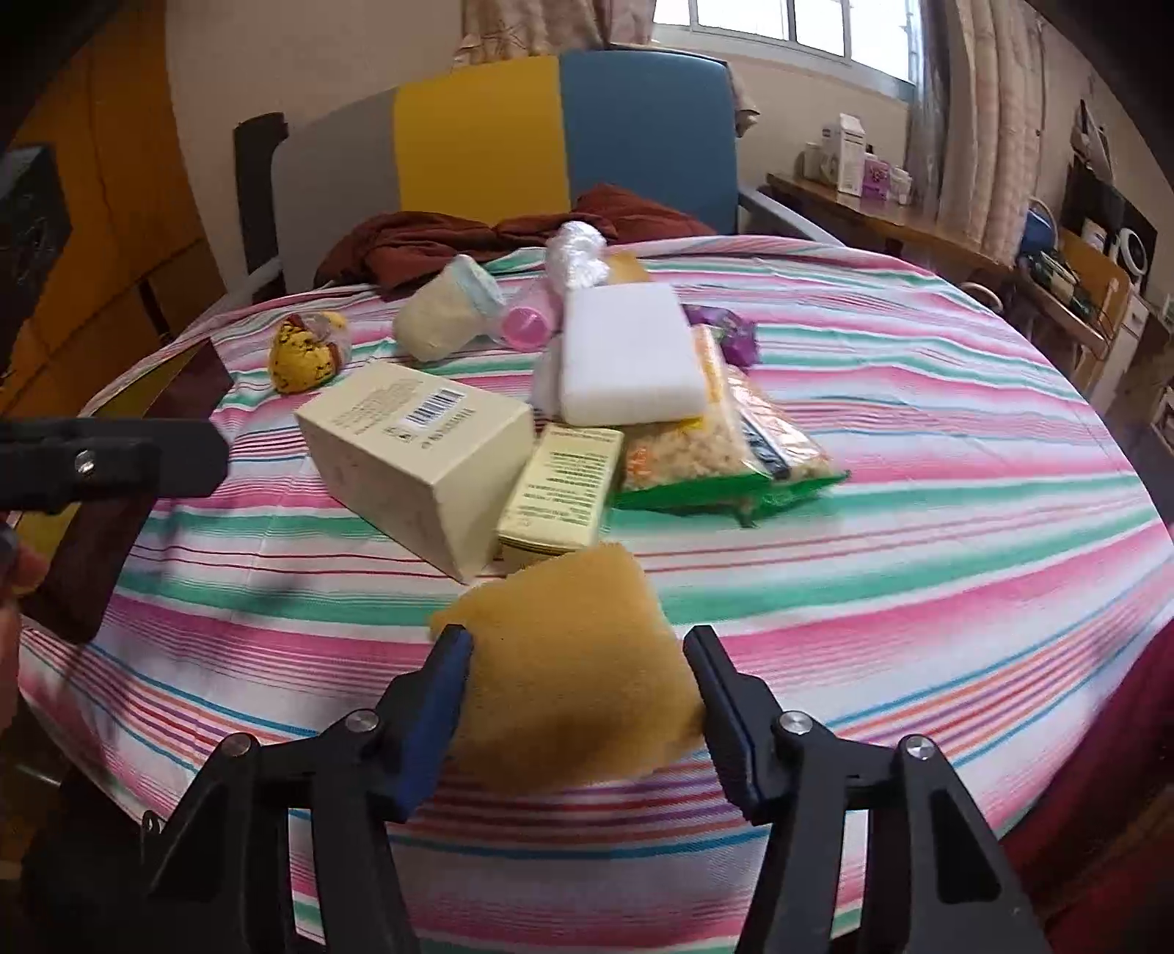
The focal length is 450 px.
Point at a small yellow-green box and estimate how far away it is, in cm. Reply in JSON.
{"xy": [566, 489], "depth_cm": 15.4}
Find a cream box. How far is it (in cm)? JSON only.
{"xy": [419, 456], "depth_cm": 14.0}
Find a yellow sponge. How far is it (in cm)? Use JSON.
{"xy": [573, 661], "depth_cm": 10.0}
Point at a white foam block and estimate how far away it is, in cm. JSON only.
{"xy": [628, 357], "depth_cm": 17.7}
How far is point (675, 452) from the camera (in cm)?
17.6
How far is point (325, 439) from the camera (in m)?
0.16
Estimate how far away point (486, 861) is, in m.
0.10
